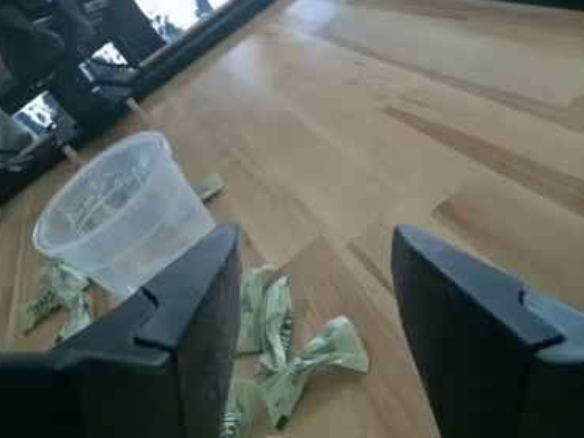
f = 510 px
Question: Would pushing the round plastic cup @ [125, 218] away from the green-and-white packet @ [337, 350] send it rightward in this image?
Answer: No.

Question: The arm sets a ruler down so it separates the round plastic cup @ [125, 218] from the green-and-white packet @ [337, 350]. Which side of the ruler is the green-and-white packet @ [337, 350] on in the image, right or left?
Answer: Right.

